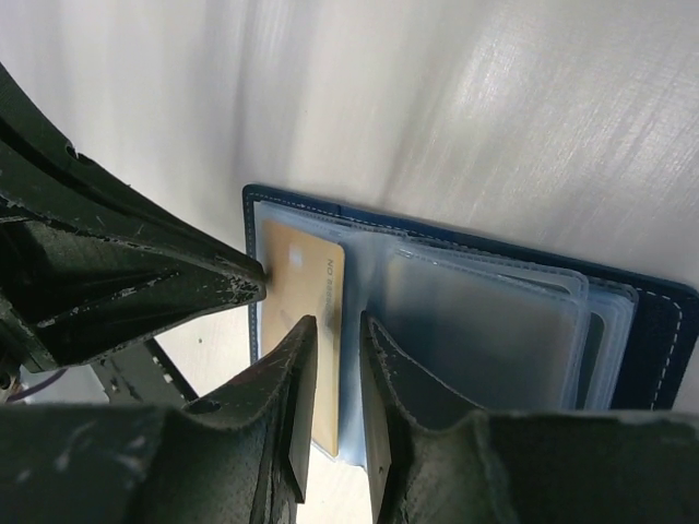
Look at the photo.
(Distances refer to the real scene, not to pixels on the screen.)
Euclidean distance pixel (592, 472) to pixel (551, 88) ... 3.6 inches.
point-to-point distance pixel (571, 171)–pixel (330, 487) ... 6.7 inches.
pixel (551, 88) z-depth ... 3.8 inches.
